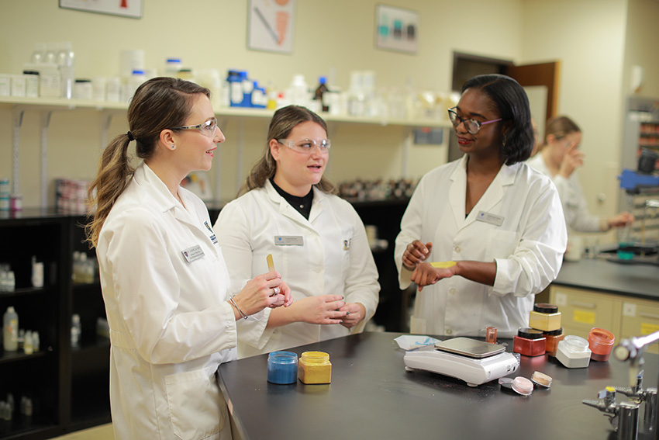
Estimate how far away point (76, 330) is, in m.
3.348
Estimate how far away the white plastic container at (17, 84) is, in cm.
295.5
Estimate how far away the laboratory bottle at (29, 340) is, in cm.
312.7
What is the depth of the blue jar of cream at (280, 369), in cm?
160.9
